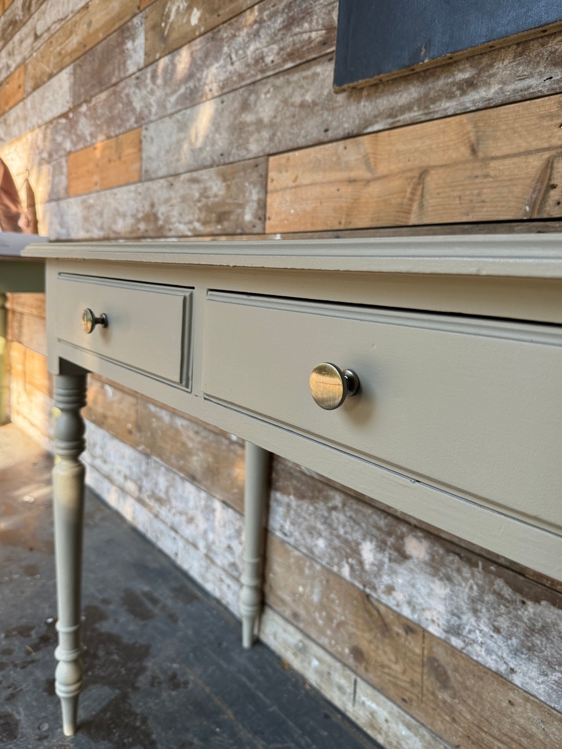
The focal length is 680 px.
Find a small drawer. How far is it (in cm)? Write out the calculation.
Location: (130, 323)
Endpoints: (56, 294), (189, 348)
Span in pixels = sqrt((189 - 56)^2 + (348 - 294)^2) = 144 px
Actual span: about 17.6 cm
Distance = focal length * actual span / span in pixels = 680 * 17.6 / 144 = 83.1 cm
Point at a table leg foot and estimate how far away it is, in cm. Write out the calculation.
Location: (67, 542)
Endpoints: (67, 734), (73, 374)
Span in pixels = sqrt((73 - 67)^2 + (734 - 374)^2) = 360 px
Actual span: about 54.8 cm
Distance = focal length * actual span / span in pixels = 680 * 54.8 / 360 = 103.5 cm
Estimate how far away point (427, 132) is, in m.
0.915
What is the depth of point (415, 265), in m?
0.537
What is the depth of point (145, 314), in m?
0.815
